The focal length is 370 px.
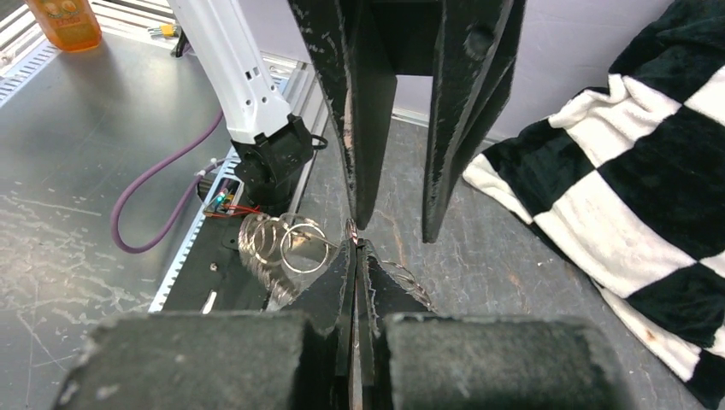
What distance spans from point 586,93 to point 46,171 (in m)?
0.770

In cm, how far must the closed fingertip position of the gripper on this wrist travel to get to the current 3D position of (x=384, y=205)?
42.5

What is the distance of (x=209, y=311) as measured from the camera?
0.443 m

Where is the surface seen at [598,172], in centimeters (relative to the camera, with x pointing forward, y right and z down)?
(50.4, 32.7, -4.6)

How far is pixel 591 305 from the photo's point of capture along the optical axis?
54.0 centimetres

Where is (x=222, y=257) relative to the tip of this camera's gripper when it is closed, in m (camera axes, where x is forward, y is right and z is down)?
(0.330, -0.178, 0.050)

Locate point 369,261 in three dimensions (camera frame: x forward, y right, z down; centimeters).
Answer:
(11.7, 0.3, 1.8)

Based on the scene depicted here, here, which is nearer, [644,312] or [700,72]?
[700,72]

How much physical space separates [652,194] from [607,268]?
0.403ft

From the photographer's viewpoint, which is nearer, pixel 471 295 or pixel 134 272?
pixel 134 272

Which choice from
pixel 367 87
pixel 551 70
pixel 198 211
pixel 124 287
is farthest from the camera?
pixel 551 70

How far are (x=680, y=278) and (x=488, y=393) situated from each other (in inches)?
23.59

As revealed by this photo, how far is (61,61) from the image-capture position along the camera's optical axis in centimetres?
61.0

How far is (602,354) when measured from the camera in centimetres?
3.2

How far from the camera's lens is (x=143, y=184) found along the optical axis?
519 mm

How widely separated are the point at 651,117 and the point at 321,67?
1.635ft

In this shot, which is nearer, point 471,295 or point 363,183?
point 363,183

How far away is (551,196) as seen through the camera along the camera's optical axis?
56.3 centimetres

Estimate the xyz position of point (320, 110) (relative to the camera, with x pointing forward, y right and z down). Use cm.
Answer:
(65.7, -7.2, -17.0)

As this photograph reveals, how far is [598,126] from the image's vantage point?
1.703 feet

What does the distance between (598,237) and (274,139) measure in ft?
1.504

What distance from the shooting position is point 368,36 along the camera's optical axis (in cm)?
13.8

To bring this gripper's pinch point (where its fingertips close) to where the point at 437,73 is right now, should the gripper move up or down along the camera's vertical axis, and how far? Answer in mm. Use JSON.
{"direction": "up", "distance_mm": 60}

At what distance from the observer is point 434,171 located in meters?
0.135

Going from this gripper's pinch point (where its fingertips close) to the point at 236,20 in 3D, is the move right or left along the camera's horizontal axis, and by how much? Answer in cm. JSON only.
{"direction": "left", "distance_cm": 11.8}

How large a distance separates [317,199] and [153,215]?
22.5 cm

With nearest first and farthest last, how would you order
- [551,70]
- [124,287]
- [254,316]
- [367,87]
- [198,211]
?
[254,316] < [367,87] < [124,287] < [198,211] < [551,70]
